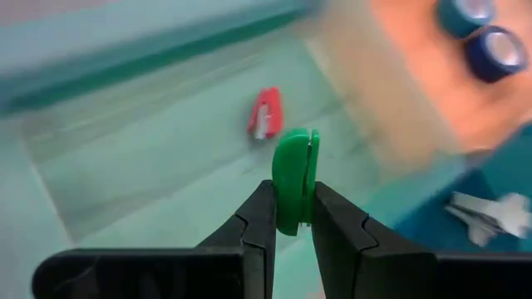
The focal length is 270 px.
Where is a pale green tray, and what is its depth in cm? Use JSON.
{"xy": [150, 174], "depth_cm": 19.1}
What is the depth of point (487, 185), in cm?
27.5
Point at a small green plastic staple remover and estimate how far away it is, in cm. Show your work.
Location: (294, 176)
Edges: (287, 234), (298, 128)
Size in pixels = √((298 - 287)² + (234 - 128)²) = 107 px
Physical size ≈ 3.9 cm
Distance = focal length × physical size / size in pixels = 270 × 3.9 / 107 = 9.8 cm
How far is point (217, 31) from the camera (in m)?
0.21
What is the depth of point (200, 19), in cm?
19.8
